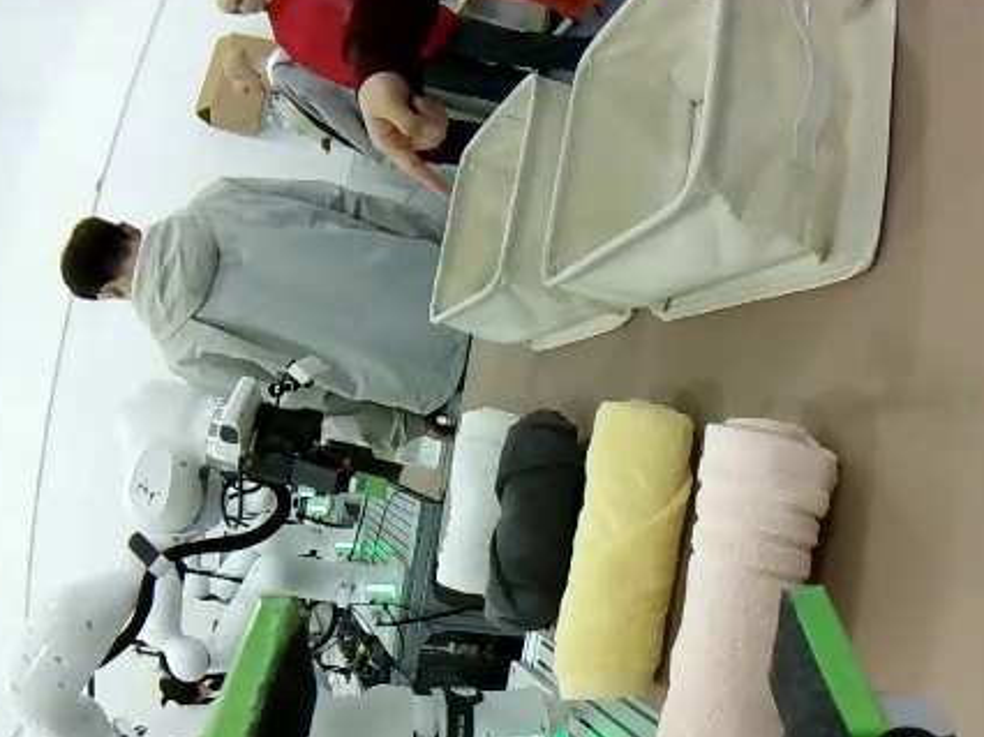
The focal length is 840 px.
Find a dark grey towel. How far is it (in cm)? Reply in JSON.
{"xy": [539, 479], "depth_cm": 78.1}
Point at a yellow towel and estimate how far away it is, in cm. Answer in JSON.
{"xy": [627, 551], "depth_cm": 58.7}
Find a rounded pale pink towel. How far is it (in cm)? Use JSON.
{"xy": [770, 479], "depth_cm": 44.7}
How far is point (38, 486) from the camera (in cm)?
420.3
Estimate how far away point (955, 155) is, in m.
0.425
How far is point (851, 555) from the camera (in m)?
0.453
